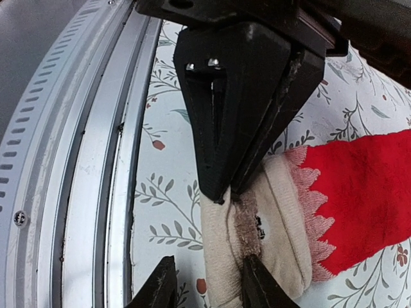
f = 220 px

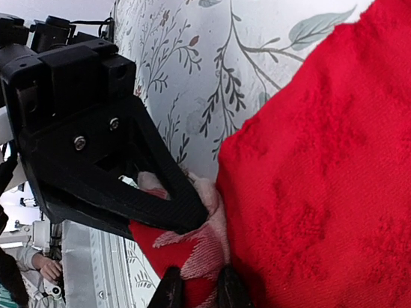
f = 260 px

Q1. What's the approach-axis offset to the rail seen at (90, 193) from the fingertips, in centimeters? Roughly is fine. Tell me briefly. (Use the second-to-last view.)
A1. 3 centimetres more.

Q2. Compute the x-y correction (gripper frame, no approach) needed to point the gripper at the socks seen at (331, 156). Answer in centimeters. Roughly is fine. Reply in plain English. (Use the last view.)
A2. 4 centimetres right and 6 centimetres up in the gripper's own frame.

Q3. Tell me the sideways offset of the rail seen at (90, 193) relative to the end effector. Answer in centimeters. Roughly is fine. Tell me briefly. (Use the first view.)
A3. Estimate: 7 centimetres left.

